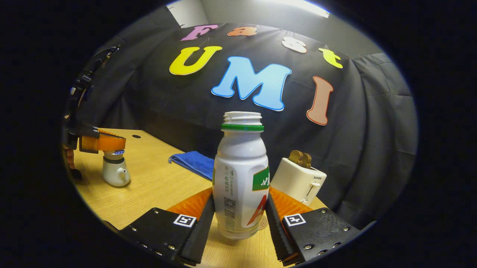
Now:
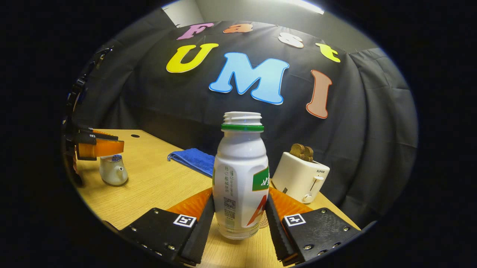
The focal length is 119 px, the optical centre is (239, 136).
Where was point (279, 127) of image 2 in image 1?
[279, 133]
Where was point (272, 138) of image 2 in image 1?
[271, 144]
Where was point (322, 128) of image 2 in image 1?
[322, 135]
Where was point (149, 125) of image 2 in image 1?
[150, 126]
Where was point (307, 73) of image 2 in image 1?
[309, 79]
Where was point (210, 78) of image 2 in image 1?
[213, 82]
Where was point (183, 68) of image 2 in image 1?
[186, 71]
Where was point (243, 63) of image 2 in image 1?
[246, 68]
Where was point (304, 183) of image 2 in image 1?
[301, 189]
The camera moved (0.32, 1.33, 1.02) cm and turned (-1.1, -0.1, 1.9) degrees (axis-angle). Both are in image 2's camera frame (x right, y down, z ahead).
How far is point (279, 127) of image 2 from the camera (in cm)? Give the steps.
Same point in image 1: (279, 133)
Lens distortion: small
Corrected for the turn = (279, 133) rotated by (1.1, 0.1, -1.9) degrees = (279, 129)
Disparity in y = 129 - 127 = 2 px, too small to triangulate
Depth by eye ≈ 50.0 cm
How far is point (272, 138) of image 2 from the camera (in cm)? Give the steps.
Same point in image 1: (271, 144)
Lens distortion: small
Corrected for the turn = (271, 144) rotated by (1.1, 0.1, -1.9) degrees = (271, 141)
Disparity in y = 141 - 138 = 3 px, too small to triangulate
Depth by eye ≈ 50.7 cm
